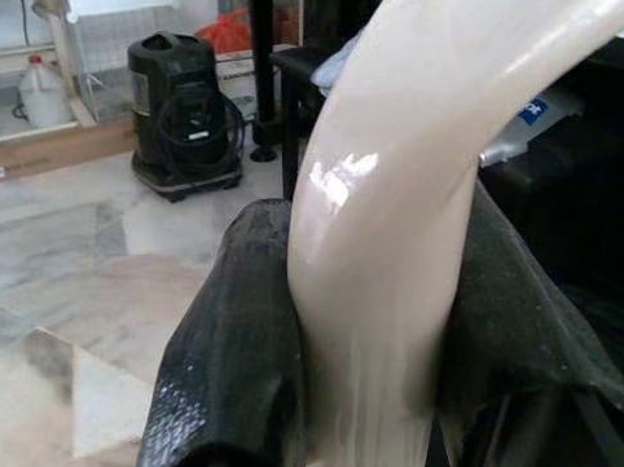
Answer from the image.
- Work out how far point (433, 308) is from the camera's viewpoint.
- 62 mm
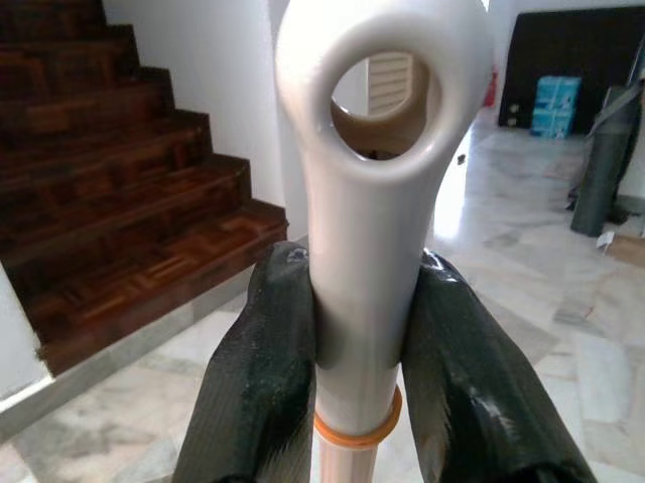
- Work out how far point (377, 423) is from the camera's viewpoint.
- 110 mm
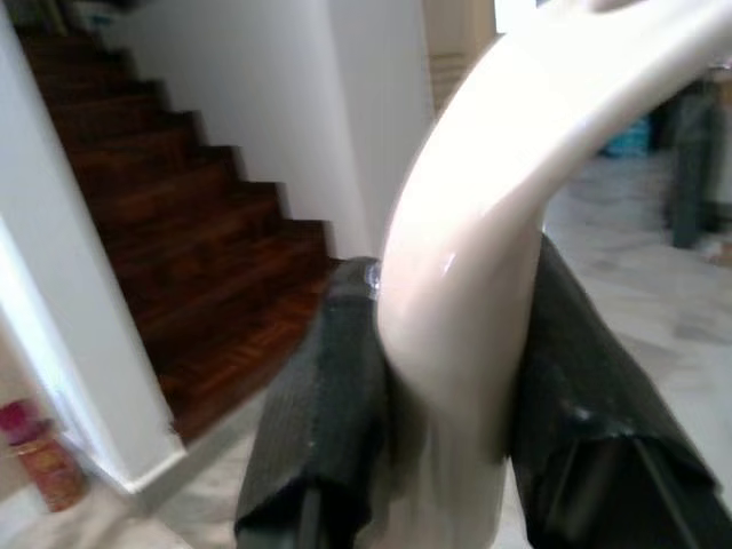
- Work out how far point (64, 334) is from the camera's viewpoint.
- 922 mm
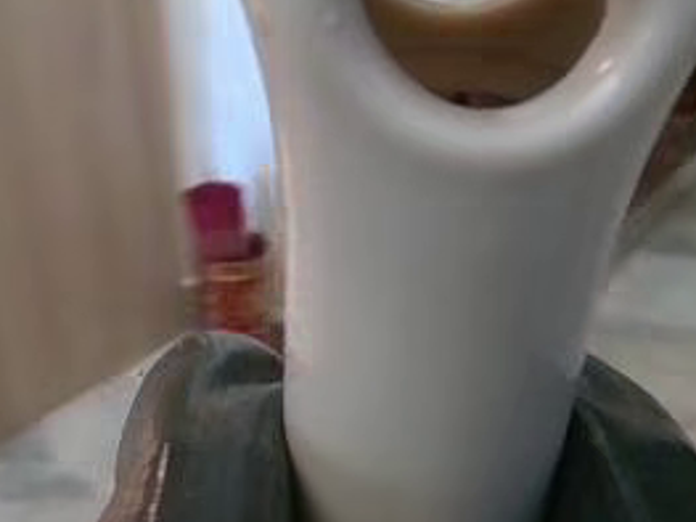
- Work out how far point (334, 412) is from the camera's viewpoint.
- 71 mm
